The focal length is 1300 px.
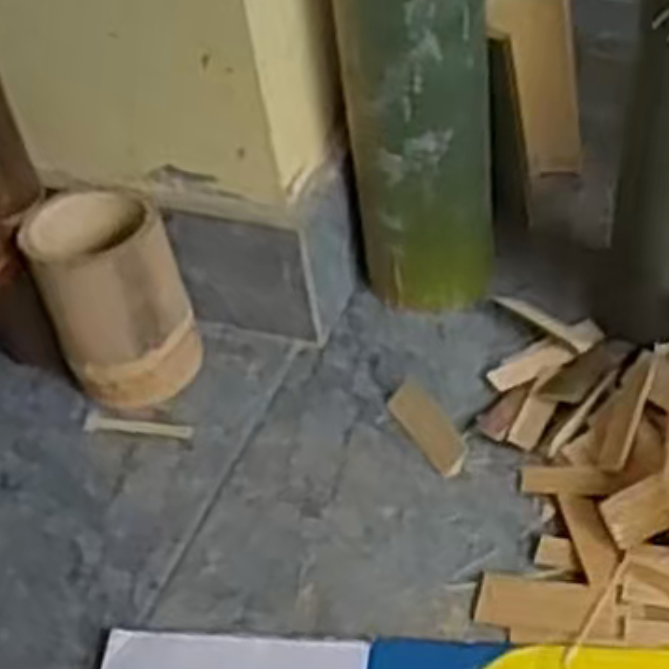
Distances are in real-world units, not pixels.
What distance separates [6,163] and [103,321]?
111mm

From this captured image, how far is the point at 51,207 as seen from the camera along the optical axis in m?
0.82

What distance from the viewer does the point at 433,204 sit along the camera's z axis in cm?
84.5

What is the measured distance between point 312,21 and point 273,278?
0.17 m

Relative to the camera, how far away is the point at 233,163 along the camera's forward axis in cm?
82.0

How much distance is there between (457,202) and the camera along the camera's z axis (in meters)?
0.86

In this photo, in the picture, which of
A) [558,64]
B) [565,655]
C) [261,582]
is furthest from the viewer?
[558,64]

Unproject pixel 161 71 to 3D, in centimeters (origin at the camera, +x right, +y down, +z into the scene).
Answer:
(-10.4, -15.8, 79.5)

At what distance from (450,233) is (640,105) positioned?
182 mm

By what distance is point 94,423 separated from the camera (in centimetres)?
86.0

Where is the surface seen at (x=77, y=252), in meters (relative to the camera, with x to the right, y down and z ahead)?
(-0.157, -0.050, 0.805)

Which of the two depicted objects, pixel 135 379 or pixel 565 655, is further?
pixel 135 379

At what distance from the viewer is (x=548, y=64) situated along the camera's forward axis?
93.6cm

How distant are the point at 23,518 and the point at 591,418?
13.88 inches

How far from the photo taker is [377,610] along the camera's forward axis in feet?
2.36

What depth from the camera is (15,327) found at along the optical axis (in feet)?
2.81

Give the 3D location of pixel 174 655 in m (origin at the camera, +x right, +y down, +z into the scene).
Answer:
(-0.087, 0.174, 0.705)

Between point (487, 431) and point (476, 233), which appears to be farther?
point (476, 233)

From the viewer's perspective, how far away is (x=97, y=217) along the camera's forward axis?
82.8 cm

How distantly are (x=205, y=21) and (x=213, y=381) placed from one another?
239 mm

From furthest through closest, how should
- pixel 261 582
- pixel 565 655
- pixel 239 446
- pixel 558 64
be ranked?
pixel 558 64 > pixel 239 446 > pixel 261 582 > pixel 565 655

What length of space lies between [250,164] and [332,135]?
0.07 metres

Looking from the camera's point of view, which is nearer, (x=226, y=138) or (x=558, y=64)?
(x=226, y=138)
